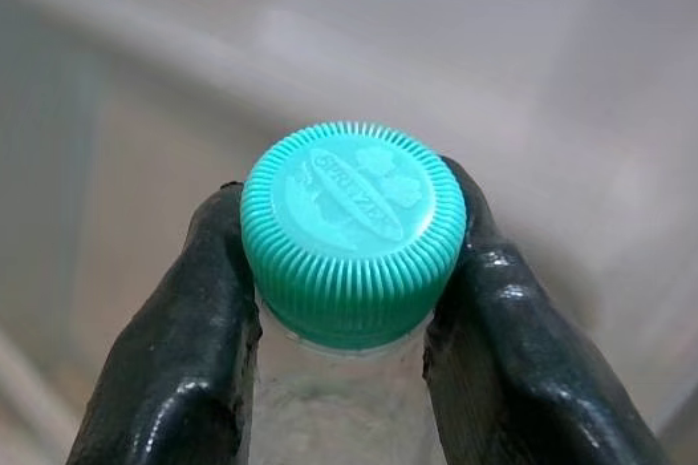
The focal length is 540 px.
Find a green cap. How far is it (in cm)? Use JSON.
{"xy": [354, 209], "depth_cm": 7.5}
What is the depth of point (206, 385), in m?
0.06
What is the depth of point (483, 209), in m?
0.08
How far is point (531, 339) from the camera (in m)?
0.06
